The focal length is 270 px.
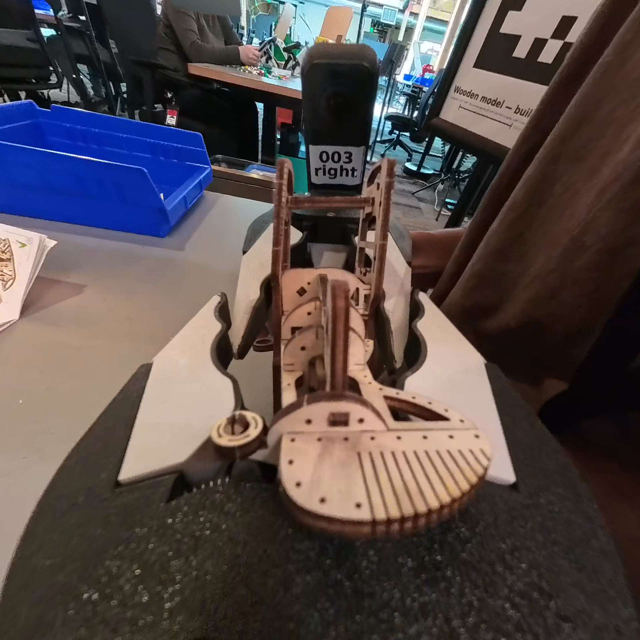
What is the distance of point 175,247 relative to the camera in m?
0.40

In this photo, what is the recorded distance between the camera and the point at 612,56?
0.17 metres

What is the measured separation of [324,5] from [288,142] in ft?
11.16

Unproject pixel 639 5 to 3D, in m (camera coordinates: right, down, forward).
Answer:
(0.188, -0.185, 0.158)

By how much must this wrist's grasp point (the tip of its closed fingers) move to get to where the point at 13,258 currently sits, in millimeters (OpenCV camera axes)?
(-307, -47, 117)

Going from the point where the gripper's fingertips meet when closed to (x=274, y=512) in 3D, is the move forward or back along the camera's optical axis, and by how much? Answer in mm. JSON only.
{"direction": "back", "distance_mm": 104}

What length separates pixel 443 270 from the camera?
30.5cm

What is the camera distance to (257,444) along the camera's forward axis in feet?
0.20

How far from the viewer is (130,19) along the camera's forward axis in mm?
1381

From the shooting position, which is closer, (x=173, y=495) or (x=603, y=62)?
(x=173, y=495)

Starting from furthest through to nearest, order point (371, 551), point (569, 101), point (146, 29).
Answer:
point (146, 29) > point (569, 101) > point (371, 551)

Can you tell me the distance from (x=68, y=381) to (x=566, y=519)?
326mm

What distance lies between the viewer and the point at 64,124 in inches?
18.51

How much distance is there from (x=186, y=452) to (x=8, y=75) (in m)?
3.02

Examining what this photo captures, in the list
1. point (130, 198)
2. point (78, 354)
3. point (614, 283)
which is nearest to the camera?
point (614, 283)

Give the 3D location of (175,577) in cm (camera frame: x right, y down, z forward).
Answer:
(-2.2, 4.0, 4.1)

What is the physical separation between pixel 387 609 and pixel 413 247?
0.995 ft

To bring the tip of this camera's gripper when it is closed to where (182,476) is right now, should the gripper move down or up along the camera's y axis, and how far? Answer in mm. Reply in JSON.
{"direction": "down", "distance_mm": 49}

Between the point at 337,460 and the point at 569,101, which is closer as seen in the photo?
the point at 337,460

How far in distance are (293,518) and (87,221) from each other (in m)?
0.52

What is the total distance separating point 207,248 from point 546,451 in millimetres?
439

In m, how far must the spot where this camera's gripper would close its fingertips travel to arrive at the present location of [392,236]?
0.06

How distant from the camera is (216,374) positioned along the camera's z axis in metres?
0.08

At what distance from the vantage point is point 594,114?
0.18 meters

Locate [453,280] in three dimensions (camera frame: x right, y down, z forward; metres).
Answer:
(0.144, -0.043, 0.290)

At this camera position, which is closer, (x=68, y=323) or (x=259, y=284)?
(x=259, y=284)

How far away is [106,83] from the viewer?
7.856 ft
